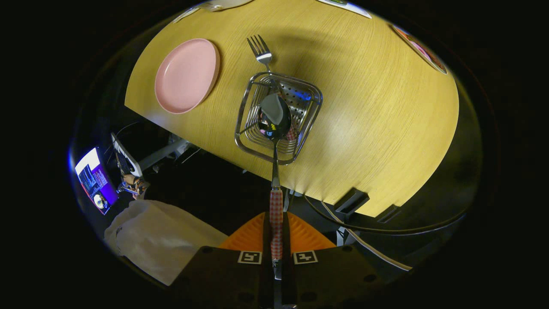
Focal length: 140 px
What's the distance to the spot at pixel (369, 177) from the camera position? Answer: Looks like 25.0 centimeters.
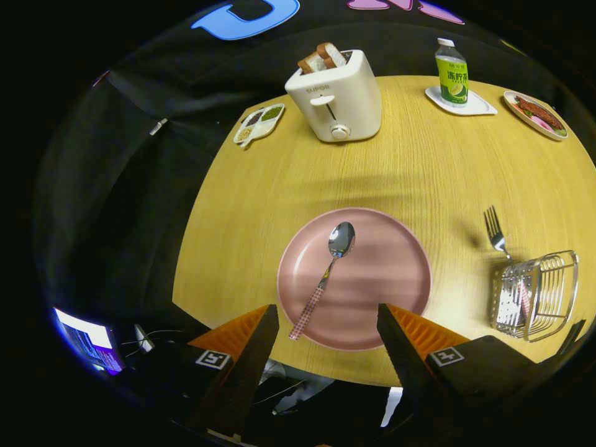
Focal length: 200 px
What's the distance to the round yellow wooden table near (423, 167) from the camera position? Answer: Looks like 25.3 centimeters.
